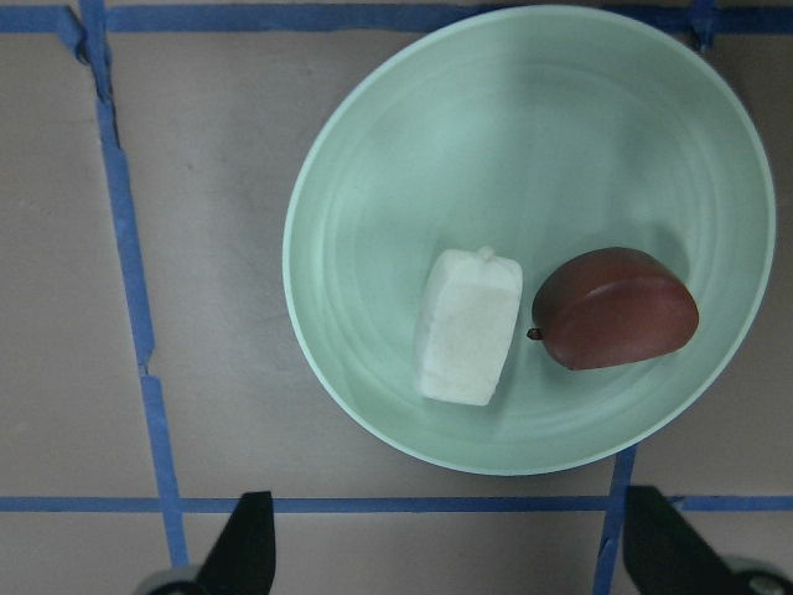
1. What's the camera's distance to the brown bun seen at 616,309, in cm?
22.7 cm
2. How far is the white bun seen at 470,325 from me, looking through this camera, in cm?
22.2 cm
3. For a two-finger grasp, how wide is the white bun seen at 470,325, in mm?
38 mm
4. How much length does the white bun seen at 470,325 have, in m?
0.063 m
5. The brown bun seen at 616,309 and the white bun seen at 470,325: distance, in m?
0.059 m
